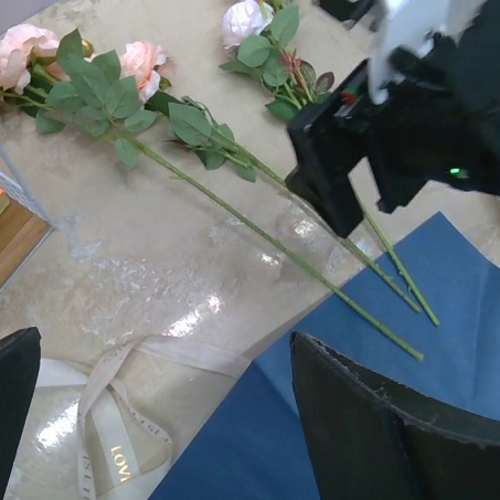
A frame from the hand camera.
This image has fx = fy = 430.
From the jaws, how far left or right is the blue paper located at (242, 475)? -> Laterally, the blue paper located at (242, 475) lies away from the gripper tips by 4.2cm to the right.
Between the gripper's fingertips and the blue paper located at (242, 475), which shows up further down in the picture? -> In the picture, the blue paper located at (242, 475) appears further down.
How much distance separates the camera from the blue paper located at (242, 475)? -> Seen from the camera, the blue paper located at (242, 475) lies at a depth of 26.6cm.
